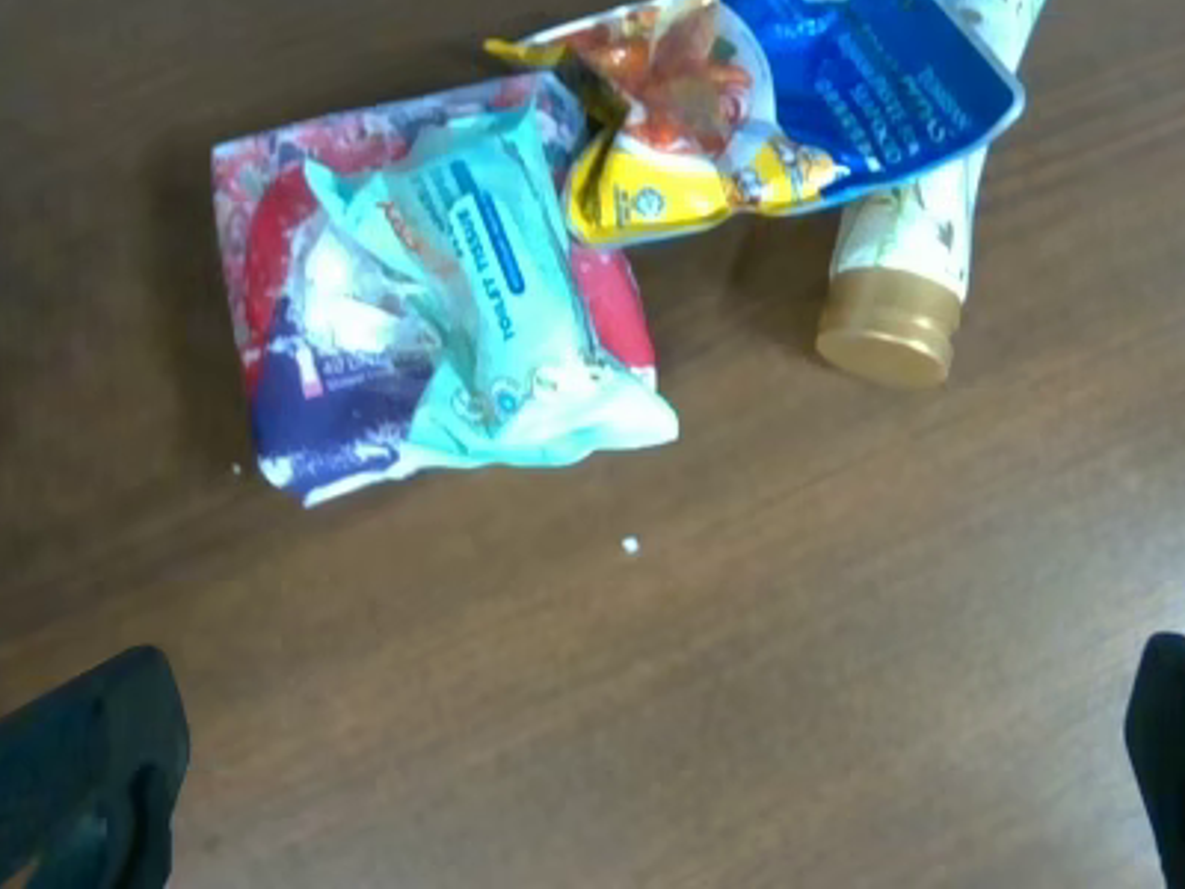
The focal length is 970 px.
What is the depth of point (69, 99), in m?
0.390
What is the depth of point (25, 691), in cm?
34.4
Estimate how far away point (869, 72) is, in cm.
34.7
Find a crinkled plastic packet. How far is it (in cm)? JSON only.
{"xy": [789, 84], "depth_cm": 35.5}
